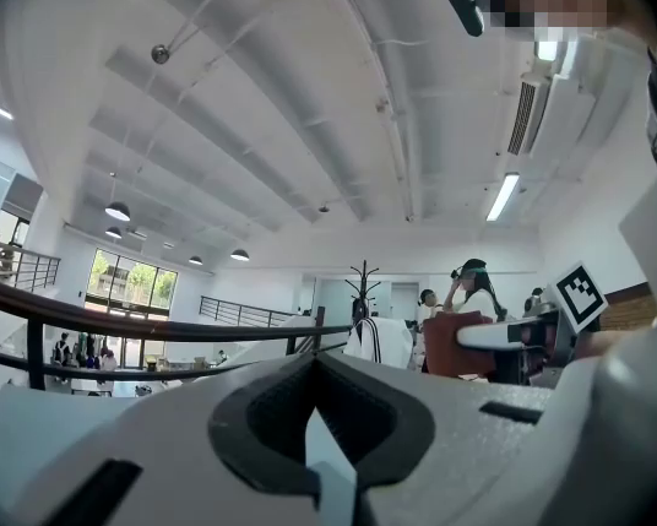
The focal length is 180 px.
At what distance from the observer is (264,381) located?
0.225 ft

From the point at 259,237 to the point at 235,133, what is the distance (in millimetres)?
3582

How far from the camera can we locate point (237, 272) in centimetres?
577.3

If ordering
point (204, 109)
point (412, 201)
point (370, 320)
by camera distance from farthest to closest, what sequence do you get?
point (412, 201) → point (204, 109) → point (370, 320)

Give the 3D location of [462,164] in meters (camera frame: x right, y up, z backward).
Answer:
(2.371, 1.693, -2.660)

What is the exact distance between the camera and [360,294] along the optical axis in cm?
189.0

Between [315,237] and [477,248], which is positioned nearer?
[477,248]

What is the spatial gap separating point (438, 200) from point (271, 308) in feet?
16.601

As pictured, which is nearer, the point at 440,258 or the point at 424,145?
the point at 424,145

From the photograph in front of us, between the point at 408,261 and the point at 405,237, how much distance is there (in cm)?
61.2

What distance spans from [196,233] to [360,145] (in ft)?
17.997

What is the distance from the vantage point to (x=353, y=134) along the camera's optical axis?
2.505 metres

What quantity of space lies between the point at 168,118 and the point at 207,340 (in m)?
3.596

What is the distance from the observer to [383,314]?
467.5 centimetres

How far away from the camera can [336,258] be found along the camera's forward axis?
185.64 inches

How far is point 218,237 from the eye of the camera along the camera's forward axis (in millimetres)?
5401

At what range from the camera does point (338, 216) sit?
481.0 cm

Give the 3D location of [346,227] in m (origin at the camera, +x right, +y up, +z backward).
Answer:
(0.475, 0.939, -4.835)

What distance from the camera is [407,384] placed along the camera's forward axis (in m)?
0.066

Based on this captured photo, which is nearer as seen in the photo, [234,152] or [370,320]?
[370,320]

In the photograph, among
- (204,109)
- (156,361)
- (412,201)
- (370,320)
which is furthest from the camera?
(156,361)

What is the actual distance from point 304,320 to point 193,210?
13.732 feet

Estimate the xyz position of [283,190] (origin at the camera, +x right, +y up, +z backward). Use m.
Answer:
(-0.998, 1.648, -3.948)
